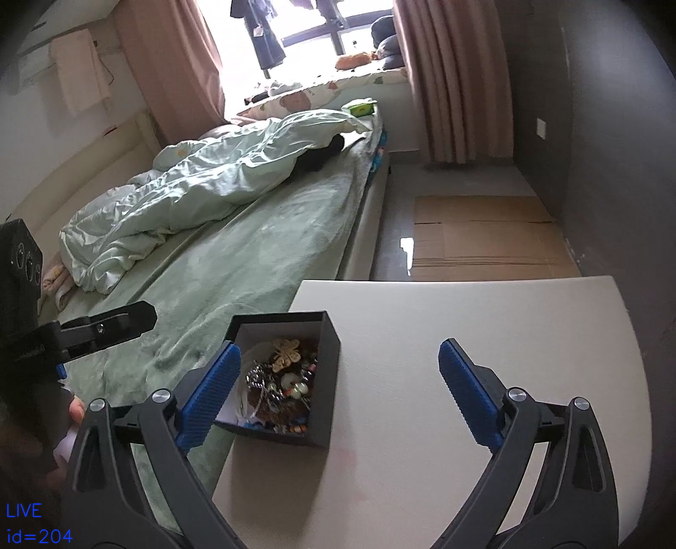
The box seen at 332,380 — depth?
approximately 224mm
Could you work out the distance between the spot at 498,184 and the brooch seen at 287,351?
approximately 1422mm
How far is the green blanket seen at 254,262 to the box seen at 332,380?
approximately 275mm
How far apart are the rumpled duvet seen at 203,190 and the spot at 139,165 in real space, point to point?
approximately 1878mm
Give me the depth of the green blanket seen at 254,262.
approximately 432mm
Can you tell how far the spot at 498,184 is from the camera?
approximately 1178mm
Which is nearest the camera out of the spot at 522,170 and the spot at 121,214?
the spot at 121,214
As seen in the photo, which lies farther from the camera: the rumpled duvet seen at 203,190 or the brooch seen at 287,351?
the rumpled duvet
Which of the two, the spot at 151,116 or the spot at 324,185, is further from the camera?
the spot at 151,116
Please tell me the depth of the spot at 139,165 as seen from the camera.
approximately 1637mm
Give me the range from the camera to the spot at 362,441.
approximately 190mm
